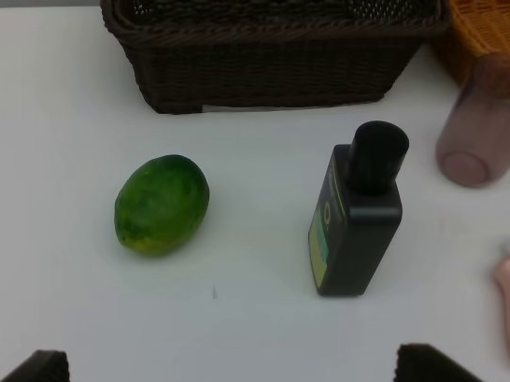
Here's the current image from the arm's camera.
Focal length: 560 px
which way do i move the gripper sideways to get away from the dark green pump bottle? Left.
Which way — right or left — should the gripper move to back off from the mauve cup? Left.
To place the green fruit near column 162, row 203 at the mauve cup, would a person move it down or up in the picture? Up.
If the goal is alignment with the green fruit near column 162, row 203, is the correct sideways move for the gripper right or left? Left.
